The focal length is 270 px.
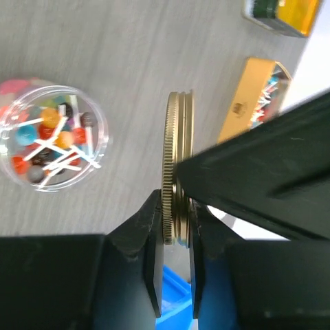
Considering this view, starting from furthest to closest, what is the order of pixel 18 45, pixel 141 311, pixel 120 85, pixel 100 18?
pixel 120 85
pixel 100 18
pixel 18 45
pixel 141 311

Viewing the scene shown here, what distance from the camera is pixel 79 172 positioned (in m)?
0.240

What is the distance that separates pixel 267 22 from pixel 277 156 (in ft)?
1.365

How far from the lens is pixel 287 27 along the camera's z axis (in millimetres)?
424

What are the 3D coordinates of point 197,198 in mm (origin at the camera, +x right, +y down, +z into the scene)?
(12, 12, 94)

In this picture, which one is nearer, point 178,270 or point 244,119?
point 244,119

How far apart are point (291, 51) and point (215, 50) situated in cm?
29.5

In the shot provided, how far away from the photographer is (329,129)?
0.074 meters

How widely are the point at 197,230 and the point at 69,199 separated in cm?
24.5

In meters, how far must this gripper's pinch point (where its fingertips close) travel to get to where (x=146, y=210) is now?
0.042

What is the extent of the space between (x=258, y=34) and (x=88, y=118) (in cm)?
36.9

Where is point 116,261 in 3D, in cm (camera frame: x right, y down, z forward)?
(-0.8, 1.6, 4.4)

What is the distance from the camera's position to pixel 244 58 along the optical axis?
17.80 inches

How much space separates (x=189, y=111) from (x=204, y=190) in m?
0.047

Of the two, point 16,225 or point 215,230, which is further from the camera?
point 16,225

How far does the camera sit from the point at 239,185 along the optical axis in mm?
87

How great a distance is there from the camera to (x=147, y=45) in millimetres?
301

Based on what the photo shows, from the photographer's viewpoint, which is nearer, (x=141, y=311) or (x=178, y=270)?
(x=141, y=311)

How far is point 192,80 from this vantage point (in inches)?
14.85

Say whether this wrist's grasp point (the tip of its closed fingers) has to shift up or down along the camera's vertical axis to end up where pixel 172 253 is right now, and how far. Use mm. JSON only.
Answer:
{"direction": "down", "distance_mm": 157}

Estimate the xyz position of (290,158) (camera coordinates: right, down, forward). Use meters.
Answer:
(0.038, -0.002, 0.080)

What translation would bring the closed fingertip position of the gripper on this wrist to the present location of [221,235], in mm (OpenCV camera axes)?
(10, 4, -66)

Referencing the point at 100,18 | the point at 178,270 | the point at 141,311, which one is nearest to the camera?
the point at 141,311

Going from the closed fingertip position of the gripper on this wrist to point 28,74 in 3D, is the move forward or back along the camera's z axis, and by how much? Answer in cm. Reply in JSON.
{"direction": "forward", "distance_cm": 7.8}

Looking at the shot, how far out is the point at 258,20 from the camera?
418 mm

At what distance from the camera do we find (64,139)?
217 mm

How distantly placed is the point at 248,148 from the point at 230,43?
0.380 metres
